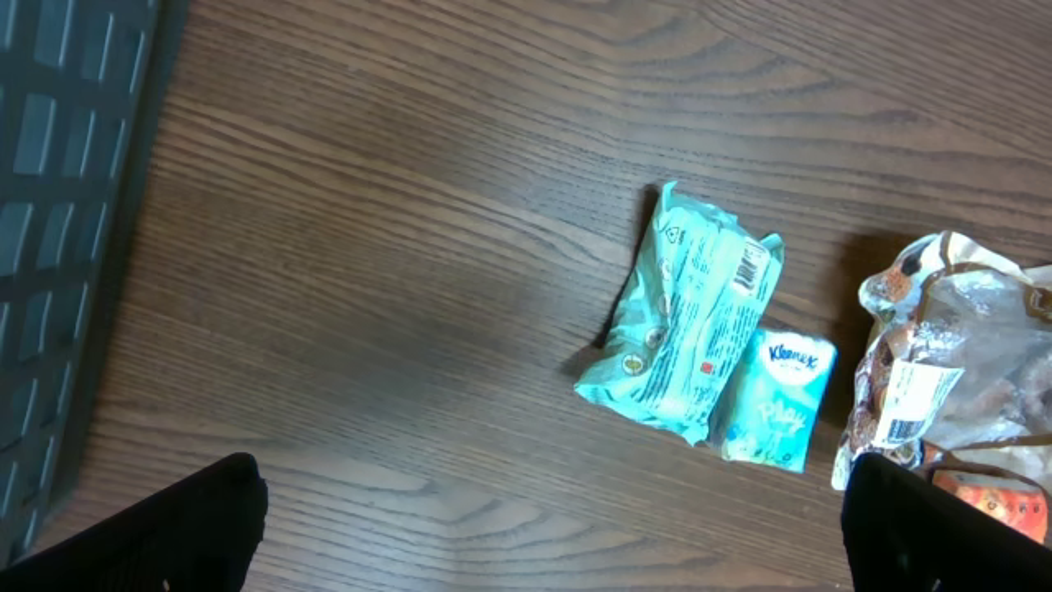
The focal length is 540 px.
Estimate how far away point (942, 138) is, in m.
0.30
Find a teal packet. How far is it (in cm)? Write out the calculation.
Pixel: (699, 288)
Edge pixels: (637, 422), (729, 214)
Size in pixels = sqrt((729 - 637)^2 + (422 - 214)^2) = 227 px
Actual size: about 12.0 cm
Distance = focal length * actual size / size in pixels = 540 * 12.0 / 227 = 28.5 cm
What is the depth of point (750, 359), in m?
0.28
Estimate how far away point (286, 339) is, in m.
0.29
